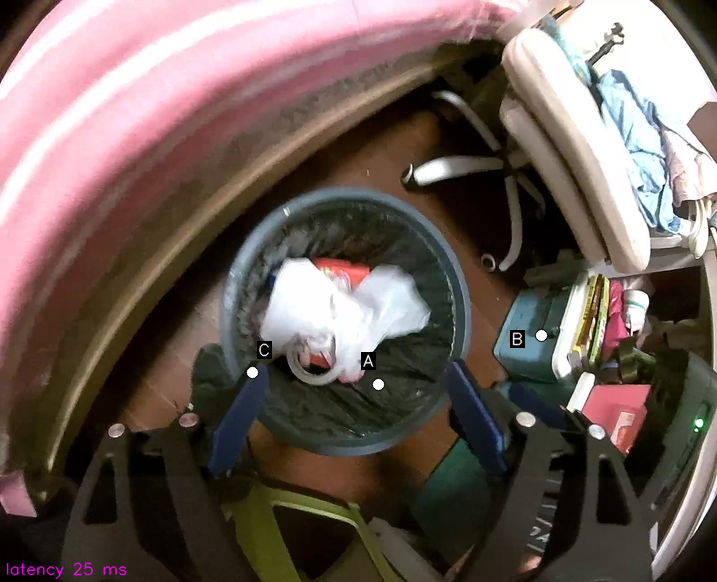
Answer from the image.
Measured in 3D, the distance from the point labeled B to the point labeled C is 73.1 cm.
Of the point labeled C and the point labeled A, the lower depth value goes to the point labeled C.
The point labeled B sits 60.0 cm from the camera.
